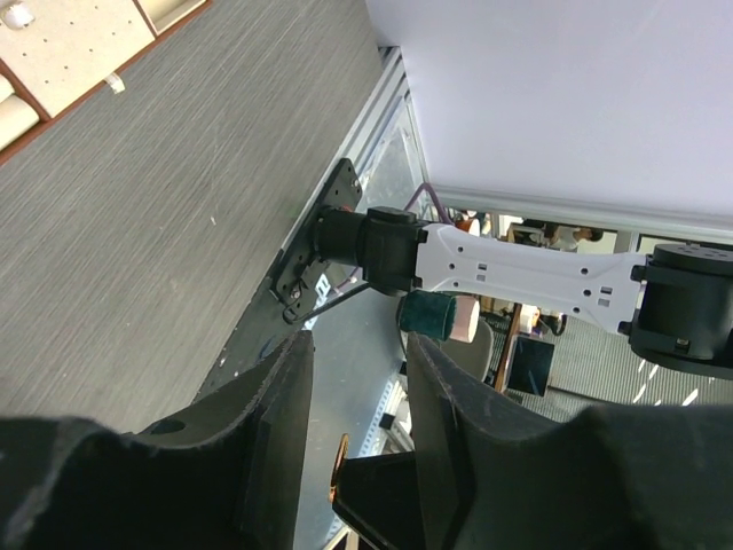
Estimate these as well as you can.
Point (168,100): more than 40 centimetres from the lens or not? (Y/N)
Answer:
N
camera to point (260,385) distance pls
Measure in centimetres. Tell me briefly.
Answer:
In this image, the depth of point (260,385) is roughly 9.1 centimetres.
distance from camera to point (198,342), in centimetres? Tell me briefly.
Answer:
Along the camera's viewing axis, point (198,342) is 40.3 centimetres out.
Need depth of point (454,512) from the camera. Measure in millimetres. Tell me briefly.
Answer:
The estimated depth of point (454,512) from the camera is 73 millimetres.
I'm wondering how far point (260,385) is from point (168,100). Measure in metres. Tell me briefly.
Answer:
The estimated distance from point (260,385) to point (168,100) is 0.310 metres.
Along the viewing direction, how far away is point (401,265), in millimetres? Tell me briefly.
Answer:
Seen from the camera, point (401,265) lies at a depth of 461 millimetres.
